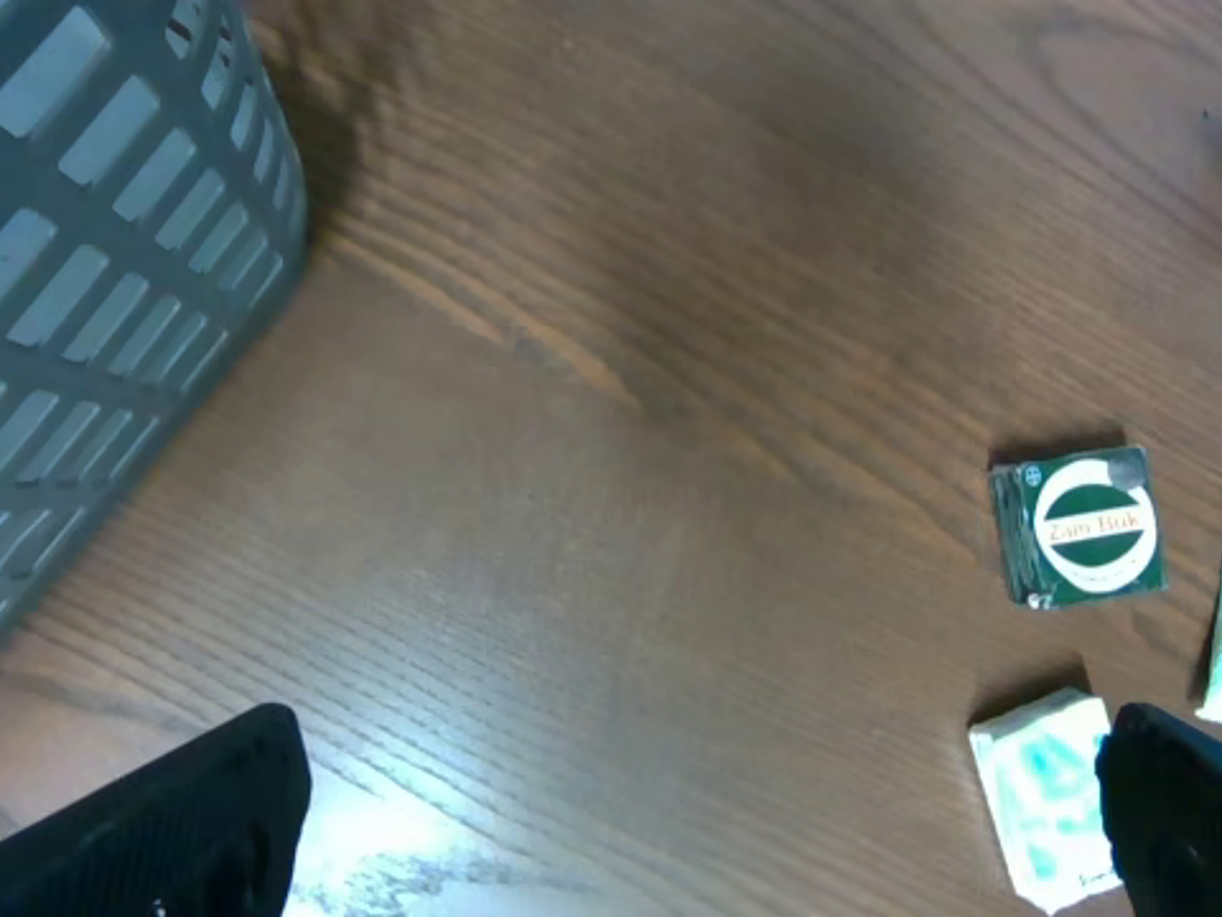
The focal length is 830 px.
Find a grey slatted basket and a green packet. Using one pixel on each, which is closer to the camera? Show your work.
Grey slatted basket: pixel (92, 179), depth: about 18.3 cm
Green packet: pixel (1078, 520), depth: about 34.4 cm
Compare the depths: 18.3 < 34.4
Closer to the camera: grey slatted basket
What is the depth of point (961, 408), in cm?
37.0
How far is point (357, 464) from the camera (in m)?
0.326
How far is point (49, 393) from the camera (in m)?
0.219
